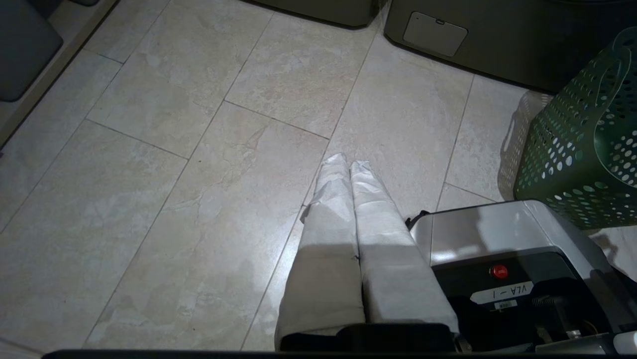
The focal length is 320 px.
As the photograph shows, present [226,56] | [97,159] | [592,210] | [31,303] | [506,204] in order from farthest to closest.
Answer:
[226,56] → [97,159] → [31,303] → [592,210] → [506,204]

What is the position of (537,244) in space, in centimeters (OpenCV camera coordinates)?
(40.6, 11.2, 59.3)

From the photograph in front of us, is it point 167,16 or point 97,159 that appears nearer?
point 97,159

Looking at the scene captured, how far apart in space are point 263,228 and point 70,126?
24.68 inches

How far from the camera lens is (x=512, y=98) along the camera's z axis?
0.976m

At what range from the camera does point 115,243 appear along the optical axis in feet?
2.690

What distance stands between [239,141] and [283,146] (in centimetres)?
12.6

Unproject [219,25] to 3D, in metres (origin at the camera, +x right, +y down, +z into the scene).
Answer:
(-0.321, -0.514, 1.045)

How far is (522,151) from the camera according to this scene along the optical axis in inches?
36.19

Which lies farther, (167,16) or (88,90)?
(167,16)

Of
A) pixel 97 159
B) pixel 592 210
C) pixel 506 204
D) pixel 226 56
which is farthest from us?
pixel 226 56

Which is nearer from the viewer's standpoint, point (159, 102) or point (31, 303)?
point (31, 303)

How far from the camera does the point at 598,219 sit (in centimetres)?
72.1

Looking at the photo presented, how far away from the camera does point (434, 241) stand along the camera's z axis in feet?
1.930

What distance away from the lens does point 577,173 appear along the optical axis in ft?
2.094

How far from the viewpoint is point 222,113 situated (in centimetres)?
94.4

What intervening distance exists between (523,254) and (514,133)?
1.600ft

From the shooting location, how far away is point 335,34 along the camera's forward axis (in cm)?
104.5

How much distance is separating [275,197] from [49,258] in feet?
1.910

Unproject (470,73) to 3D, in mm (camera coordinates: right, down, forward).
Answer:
(474, -346, 1006)

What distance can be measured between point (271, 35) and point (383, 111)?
1.447 ft

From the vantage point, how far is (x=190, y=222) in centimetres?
84.3

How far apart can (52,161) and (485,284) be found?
3.590ft
